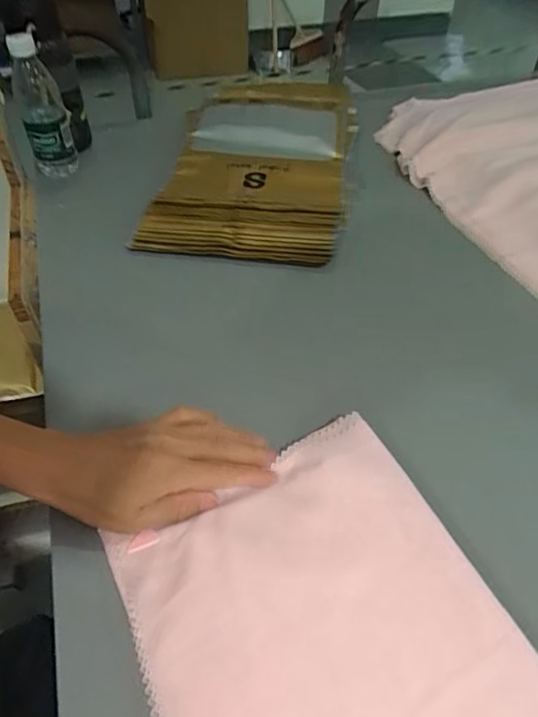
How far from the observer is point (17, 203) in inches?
27.83

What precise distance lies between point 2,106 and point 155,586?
2.160 feet

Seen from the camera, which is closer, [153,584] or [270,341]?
[153,584]

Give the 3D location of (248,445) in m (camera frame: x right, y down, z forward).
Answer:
(-0.016, 0.069, 0.419)

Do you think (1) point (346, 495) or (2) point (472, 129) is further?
(2) point (472, 129)

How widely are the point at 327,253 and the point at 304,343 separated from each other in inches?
4.42

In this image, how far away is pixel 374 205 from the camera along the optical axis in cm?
73.2

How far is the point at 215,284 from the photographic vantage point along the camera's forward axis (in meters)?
0.636

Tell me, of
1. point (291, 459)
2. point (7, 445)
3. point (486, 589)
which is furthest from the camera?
point (291, 459)

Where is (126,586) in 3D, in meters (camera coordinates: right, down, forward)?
(-0.097, 0.154, 0.354)

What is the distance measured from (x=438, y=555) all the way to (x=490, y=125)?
0.706 meters

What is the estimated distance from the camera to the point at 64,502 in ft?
1.210

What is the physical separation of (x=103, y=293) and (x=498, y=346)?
479 millimetres

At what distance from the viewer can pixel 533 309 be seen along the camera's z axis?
56.4 cm

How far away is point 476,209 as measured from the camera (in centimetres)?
67.7

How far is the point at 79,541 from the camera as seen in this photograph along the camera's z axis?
0.382 m

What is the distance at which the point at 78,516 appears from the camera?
1.243ft

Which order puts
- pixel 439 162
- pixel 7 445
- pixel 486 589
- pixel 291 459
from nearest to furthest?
pixel 486 589 → pixel 7 445 → pixel 291 459 → pixel 439 162

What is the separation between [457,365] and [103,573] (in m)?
0.417

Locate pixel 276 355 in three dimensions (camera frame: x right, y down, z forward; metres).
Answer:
(0.009, -0.004, 0.666)

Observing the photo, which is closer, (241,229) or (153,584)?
(153,584)

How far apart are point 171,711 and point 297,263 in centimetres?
45.3

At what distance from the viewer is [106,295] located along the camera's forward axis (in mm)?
675
